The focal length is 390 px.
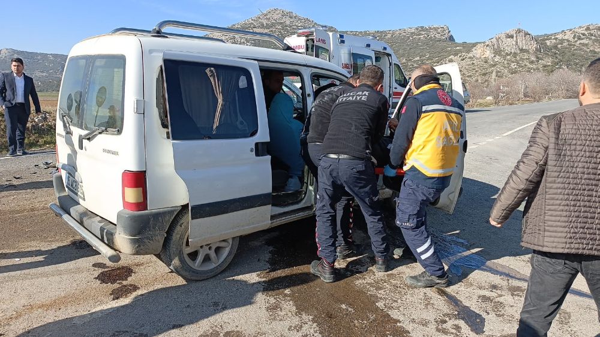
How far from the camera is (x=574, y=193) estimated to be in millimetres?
2105

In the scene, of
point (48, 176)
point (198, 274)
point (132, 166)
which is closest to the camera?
point (132, 166)

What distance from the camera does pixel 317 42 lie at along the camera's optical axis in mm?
10812

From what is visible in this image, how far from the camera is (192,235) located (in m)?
3.18

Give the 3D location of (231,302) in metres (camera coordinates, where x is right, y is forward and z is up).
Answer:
(-0.56, 3.18, -1.09)

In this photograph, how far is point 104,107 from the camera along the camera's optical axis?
313 centimetres

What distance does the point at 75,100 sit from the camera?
3.55 meters

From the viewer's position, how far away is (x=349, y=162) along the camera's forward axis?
3.46 m

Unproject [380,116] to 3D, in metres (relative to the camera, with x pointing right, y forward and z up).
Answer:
(0.73, 3.56, 0.47)

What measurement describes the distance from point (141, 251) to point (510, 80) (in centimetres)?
4536

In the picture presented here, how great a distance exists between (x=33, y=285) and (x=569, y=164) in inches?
158

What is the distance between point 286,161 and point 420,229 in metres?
1.73

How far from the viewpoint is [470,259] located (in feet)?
13.7

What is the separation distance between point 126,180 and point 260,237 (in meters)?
1.99

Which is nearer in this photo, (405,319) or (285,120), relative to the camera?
(405,319)

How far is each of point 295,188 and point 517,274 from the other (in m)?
2.40

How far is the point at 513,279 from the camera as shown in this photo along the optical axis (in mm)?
3730

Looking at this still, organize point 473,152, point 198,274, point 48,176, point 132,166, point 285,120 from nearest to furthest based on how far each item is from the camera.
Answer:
1. point 132,166
2. point 198,274
3. point 285,120
4. point 48,176
5. point 473,152

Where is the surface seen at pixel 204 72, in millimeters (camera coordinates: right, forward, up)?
(-783, 3197, 783)

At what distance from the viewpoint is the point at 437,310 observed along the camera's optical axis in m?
3.18

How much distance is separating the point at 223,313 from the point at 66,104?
8.16 ft

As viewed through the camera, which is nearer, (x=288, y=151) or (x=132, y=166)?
(x=132, y=166)

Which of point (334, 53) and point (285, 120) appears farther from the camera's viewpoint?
point (334, 53)
